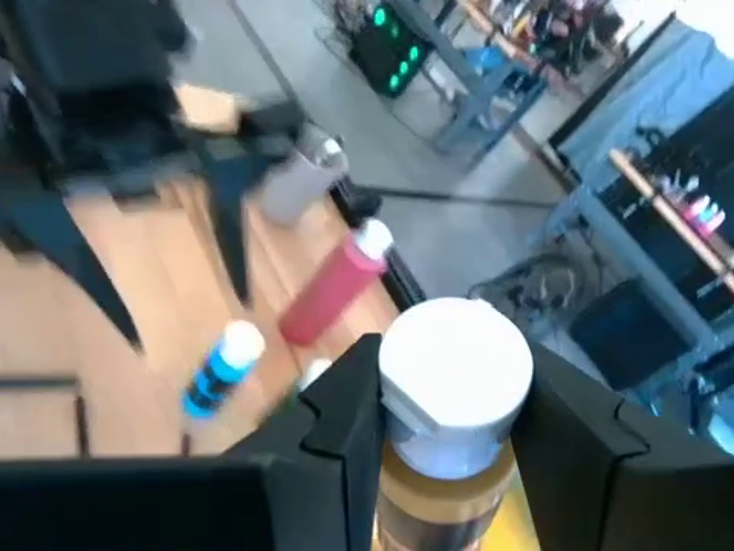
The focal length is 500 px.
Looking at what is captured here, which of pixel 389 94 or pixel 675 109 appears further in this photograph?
pixel 675 109

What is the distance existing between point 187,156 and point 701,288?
3.010 m

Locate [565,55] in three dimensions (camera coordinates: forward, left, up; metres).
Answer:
(3.483, -1.438, 1.594)

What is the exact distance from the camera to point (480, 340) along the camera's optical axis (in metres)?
0.091

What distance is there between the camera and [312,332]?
0.524m

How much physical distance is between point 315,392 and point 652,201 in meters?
3.026

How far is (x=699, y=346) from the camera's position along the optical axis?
2.447m

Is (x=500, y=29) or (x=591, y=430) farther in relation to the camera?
(x=500, y=29)

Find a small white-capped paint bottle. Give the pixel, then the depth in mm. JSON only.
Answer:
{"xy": [450, 381], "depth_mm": 86}

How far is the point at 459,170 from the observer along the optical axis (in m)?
3.491

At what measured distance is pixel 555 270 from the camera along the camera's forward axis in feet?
6.533

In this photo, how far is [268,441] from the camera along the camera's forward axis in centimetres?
6.3

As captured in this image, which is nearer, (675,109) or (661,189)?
(661,189)

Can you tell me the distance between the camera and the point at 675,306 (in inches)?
100.44

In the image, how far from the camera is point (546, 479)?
79 mm

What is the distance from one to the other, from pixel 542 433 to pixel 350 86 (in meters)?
3.510

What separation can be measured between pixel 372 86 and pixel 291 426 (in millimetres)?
3768

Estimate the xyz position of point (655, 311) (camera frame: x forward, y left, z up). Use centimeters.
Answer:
(252.3, -153.0, -19.1)
